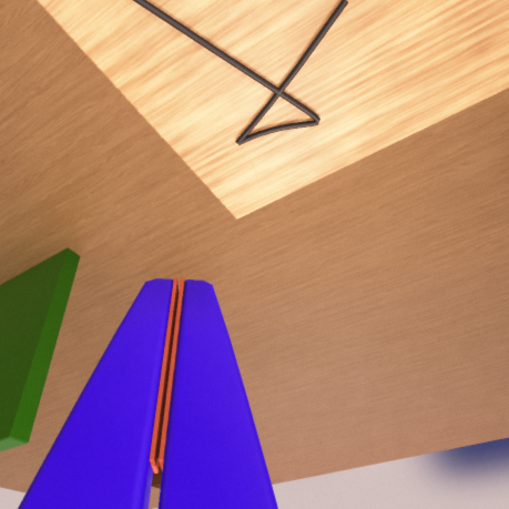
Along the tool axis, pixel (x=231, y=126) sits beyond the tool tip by 25.8cm.
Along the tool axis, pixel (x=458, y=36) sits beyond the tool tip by 26.6cm.
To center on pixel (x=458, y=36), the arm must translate right.
